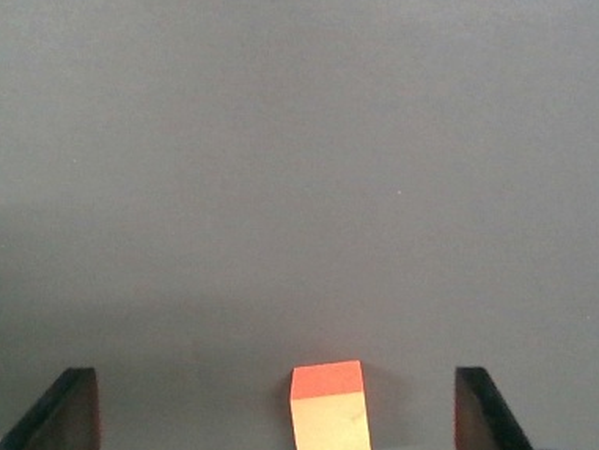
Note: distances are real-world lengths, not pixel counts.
how far is it the spot at pixel 228,210 to the spot at pixel 571,329
Answer in a sentence.
In the real scene, the spot at pixel 228,210 and the spot at pixel 571,329 are separated by 32.3 cm, point to point.
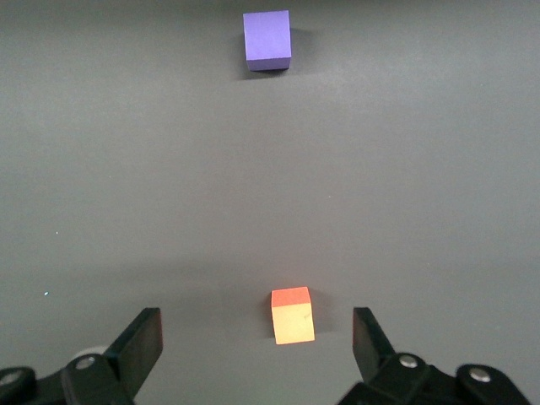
how far is it the spot at pixel 367,110 to the spot at pixel 87,326
Answer in a sentence.
In the real scene, the spot at pixel 367,110 and the spot at pixel 87,326 are separated by 59.8 cm, point to point.
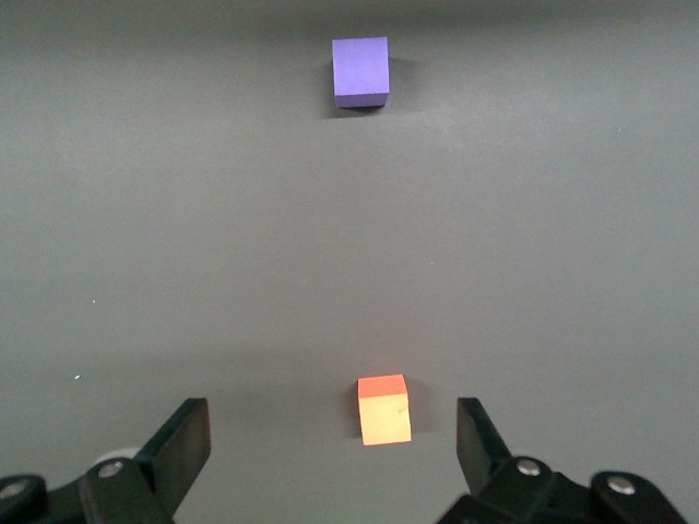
how far is it the spot at pixel 245,51 to the spot at pixel 334,311
Answer in a sentence.
In the real scene, the spot at pixel 245,51 and the spot at pixel 334,311 are separated by 34.8 cm, point to point.
